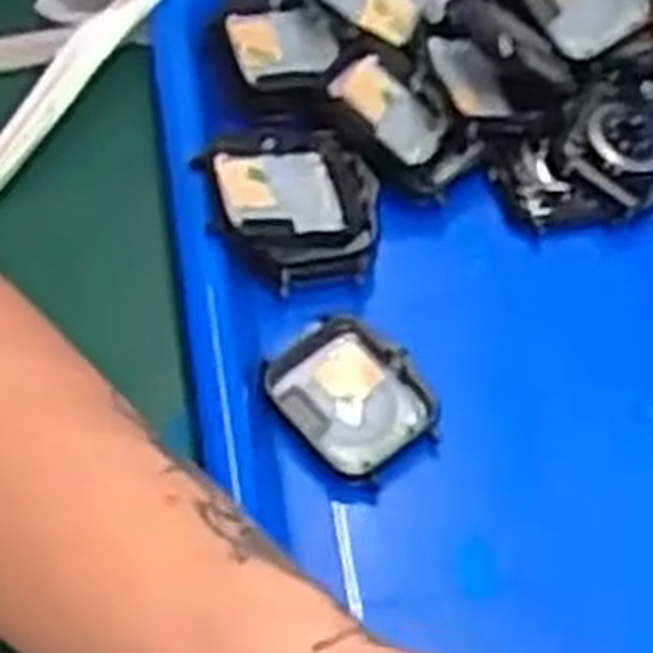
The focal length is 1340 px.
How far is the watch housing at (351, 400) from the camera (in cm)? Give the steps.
Edge pixels: (302, 335), (401, 458)
True span ~ 4.5 cm
Span in pixels = sqrt((401 - 302)**2 + (458 - 335)**2) = 158 px
Distance = focal length * true span / span in pixels = 1340 * 4.5 / 158 = 38.2 cm
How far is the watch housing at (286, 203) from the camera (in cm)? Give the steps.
Edge pixels: (210, 192), (378, 192)
True span ~ 4.9 cm
Span in pixels = 378 - 210 = 168 px
Distance = focal length * true span / span in pixels = 1340 * 4.9 / 168 = 39.1 cm
